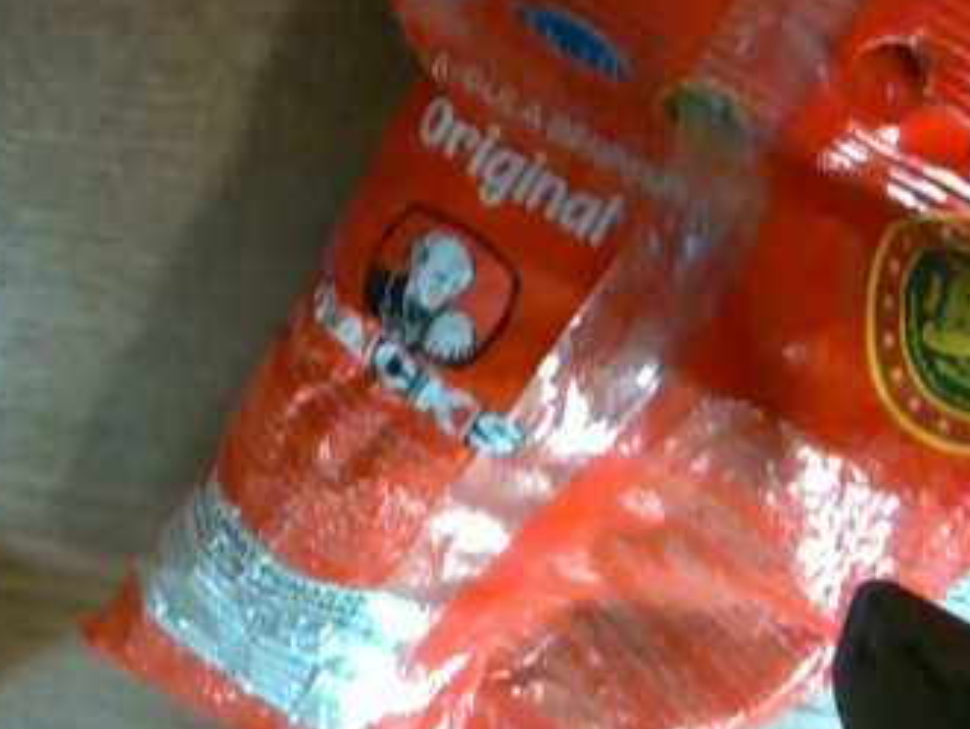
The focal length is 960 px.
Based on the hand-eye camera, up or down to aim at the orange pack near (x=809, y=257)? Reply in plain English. To face the orange pack near (x=809, y=257) head-on, the arm should shift in its camera frame up.
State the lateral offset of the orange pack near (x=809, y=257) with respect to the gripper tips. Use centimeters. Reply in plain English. Measured sideways from the fingers, the position of the orange pack near (x=809, y=257) is 4.7cm to the right.
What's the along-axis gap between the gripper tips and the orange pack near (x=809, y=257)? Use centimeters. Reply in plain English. The along-axis distance from the fingertips to the orange pack near (x=809, y=257) works out to 2.3cm.
